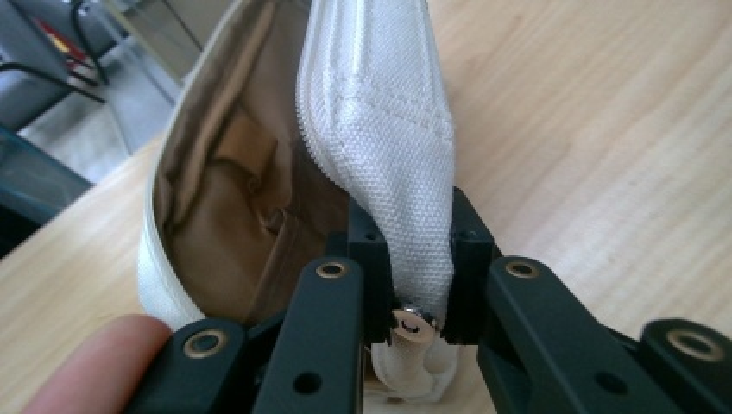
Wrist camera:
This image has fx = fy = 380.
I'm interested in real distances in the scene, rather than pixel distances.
Q: distance between pixel column 80, row 264 and pixel column 208, row 347?
~31.8 centimetres
Are the camera and pixel column 703, row 313 separated by more than 20 centimetres? Return a boolean.
false
Give me the depth of pixel column 378, row 269.
~8.0 centimetres
